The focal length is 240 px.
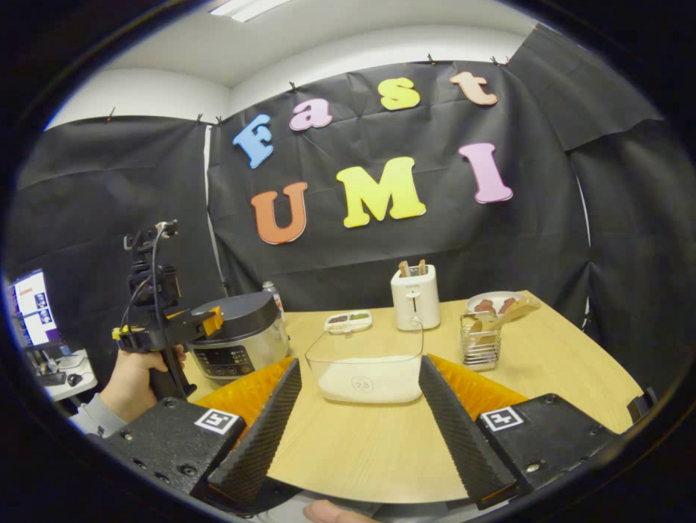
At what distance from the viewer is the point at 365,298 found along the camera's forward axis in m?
1.04

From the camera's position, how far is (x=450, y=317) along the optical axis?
0.68 metres

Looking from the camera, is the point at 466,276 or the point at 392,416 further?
the point at 466,276

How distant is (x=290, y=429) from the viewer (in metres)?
0.29

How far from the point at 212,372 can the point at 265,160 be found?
110.6 cm

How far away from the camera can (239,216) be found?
112.1 centimetres

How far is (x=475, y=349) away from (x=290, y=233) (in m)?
0.94

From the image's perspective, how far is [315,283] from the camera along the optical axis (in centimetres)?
108.6

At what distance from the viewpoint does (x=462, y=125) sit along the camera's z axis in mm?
812

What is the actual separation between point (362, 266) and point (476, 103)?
1059 millimetres

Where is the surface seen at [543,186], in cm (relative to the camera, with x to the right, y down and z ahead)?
(82.6, -37.2, 71.2)

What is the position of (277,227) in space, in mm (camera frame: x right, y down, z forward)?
(-339, -187, 1102)

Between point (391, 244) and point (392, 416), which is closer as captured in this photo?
point (392, 416)

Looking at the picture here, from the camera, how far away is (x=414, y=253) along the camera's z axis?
0.96 m

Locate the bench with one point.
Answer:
[367, 448]

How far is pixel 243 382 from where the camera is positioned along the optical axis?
10.7 cm

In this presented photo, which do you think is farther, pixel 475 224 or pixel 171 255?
pixel 171 255

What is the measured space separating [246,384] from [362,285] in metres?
0.94
